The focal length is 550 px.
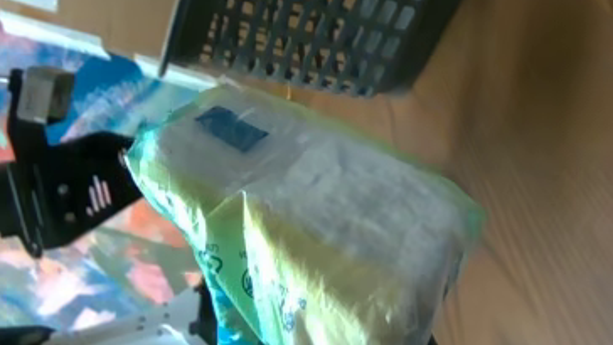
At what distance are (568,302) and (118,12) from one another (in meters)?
0.823

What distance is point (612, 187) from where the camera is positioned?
32.5 centimetres

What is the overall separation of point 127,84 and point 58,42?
0.435 ft

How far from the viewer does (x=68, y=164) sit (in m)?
0.417

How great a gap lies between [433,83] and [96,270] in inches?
38.25

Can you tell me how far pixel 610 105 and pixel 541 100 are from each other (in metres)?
0.067

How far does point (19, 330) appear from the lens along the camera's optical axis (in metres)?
0.630

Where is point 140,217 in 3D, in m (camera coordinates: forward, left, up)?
(1.196, 0.355, -0.096)

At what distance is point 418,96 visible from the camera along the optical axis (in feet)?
1.998

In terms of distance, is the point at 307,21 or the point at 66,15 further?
the point at 66,15

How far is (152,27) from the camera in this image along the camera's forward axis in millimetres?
932

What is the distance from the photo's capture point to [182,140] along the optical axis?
0.097m

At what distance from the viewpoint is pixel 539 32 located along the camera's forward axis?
0.425m

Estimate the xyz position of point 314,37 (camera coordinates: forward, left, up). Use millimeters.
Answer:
(564, -8, 141)

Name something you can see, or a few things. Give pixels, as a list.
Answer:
- packet (319,222)

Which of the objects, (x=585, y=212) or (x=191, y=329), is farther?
(x=191, y=329)

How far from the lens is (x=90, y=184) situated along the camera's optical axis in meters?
0.418

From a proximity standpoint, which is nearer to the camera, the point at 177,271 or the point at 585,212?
the point at 585,212
